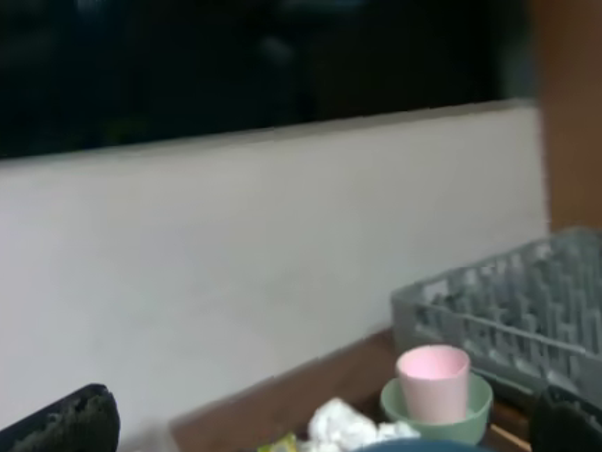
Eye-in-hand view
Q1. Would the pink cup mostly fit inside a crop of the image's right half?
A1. Yes

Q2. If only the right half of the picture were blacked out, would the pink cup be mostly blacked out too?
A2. Yes

